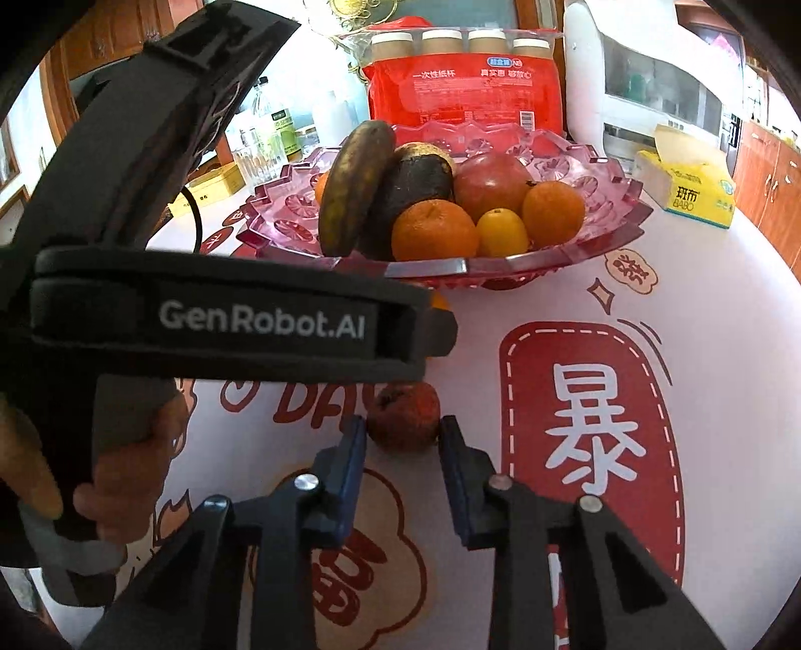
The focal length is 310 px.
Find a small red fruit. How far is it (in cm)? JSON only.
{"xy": [404, 414], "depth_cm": 11.5}
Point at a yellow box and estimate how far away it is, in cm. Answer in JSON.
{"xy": [215, 186], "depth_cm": 42.9}
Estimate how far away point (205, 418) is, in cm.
15.7
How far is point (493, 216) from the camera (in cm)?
15.6
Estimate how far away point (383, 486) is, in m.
0.123
